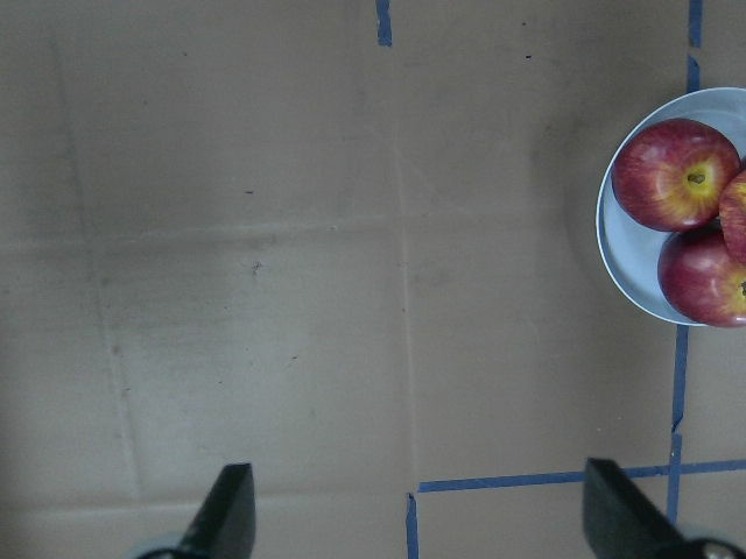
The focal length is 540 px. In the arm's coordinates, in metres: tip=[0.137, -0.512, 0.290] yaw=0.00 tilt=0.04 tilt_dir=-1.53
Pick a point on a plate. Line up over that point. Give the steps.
Plate: at (631, 245)
Where the gripper would land: (390, 302)
Gap right in the image ≈ 0.195 m
Gap up in the image ≈ 0.046 m
Image right, in the arm's axes = (cos(yaw), sin(yaw)) = (cos(0.00), sin(0.00)) = (1.000, 0.000)
Image up, in the arm's axes = (-sin(yaw), cos(yaw)) = (0.000, 1.000)
Move = gap right × image right + gap up × image up = 0.195 × (1.000, 0.000) + 0.046 × (0.000, 1.000) = (0.195, 0.046) m
Goal = tip + move = (0.137, -0.512) + (0.195, 0.046) = (0.332, -0.466) m
Distance to move = √(0.195² + 0.046²) = 0.200 m
Lined up before moving (within 0.02 m)? 0.200 ≥ 0.02, so no
